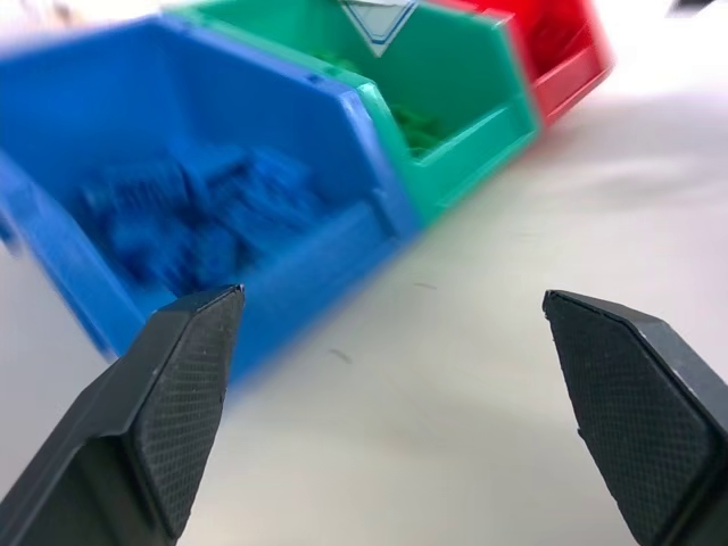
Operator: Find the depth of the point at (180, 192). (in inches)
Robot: Approx. 8.8 in.
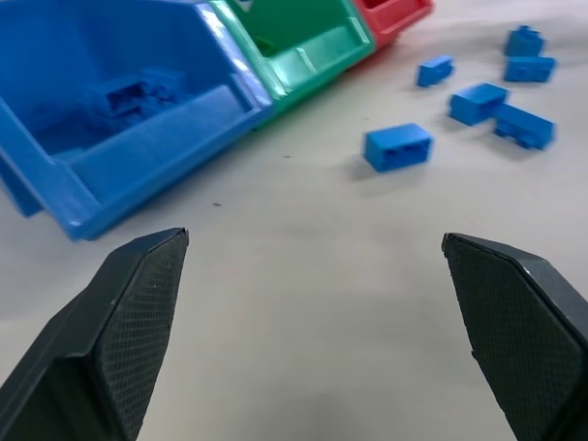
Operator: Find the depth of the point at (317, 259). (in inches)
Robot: Approx. 6.3 in.
